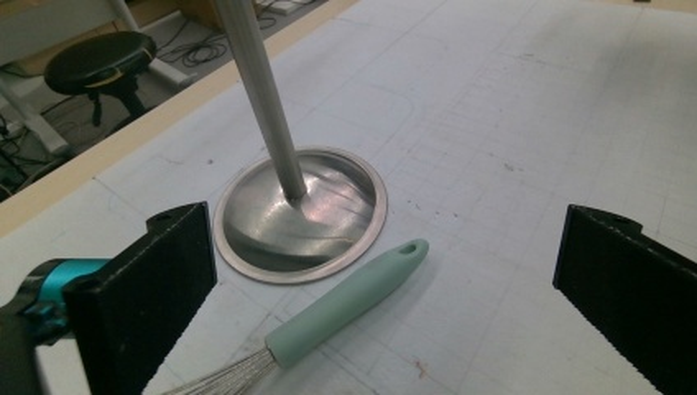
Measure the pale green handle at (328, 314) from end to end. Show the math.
Real size ≈ 12.2 cm
Opposite edges: (273, 354), (426, 244)
Apparent size = √((426 - 273)² + (354 - 244)²) = 188 px
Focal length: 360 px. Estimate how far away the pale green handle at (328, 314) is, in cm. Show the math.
Distance from the camera = focal length · real size / apparent size = 360 · 12.2 / 188 = 23.4 cm
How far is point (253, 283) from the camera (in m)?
0.259
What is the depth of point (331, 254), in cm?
26.6
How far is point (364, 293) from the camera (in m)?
0.226
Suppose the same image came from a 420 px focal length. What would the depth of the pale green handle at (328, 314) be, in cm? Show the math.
Distance from the camera = focal length · real size / apparent size = 420 · 12.2 / 188 = 27.3 cm
